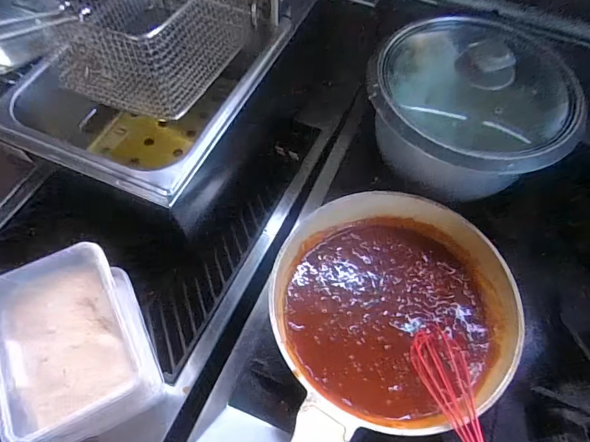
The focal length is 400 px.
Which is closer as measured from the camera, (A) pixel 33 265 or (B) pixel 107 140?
(A) pixel 33 265

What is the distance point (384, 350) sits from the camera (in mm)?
460

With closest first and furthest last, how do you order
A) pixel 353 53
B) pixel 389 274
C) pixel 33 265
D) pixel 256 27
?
pixel 33 265
pixel 389 274
pixel 256 27
pixel 353 53

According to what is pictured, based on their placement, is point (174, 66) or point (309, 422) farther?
point (174, 66)

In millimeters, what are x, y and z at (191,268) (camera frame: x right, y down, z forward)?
(-146, 69, 570)

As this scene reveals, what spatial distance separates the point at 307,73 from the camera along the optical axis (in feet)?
2.198

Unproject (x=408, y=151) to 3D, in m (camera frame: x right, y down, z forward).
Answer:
(0.149, -0.089, 0.522)

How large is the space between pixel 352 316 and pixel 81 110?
1.598 ft

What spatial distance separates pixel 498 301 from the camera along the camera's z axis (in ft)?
1.559

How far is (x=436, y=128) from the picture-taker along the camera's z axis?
528 millimetres

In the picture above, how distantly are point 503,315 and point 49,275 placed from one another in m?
0.514

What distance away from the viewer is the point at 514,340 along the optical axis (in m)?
0.429

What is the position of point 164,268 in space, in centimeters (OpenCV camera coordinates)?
(-18.4, 6.8, 57.0)

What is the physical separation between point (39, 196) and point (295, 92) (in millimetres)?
428

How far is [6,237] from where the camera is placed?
599mm

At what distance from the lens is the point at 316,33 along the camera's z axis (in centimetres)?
65.2

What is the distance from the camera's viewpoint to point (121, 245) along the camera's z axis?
583 millimetres

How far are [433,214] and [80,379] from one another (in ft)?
1.466

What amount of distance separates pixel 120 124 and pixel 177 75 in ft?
0.395

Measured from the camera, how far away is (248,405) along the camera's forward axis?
0.472m

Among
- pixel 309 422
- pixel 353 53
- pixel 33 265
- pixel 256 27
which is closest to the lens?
pixel 309 422

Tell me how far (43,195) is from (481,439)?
0.666 meters

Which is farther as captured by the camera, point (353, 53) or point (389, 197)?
point (353, 53)
